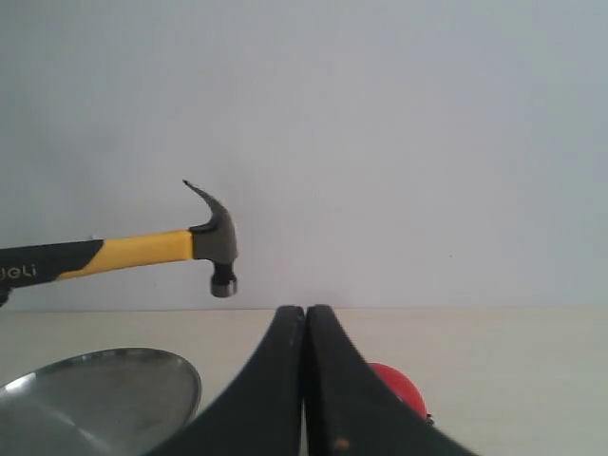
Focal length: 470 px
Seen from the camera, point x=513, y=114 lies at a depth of 592 mm.
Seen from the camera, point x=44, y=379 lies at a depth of 570 mm.
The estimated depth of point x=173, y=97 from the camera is 640 mm.
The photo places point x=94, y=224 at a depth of 718 mm.
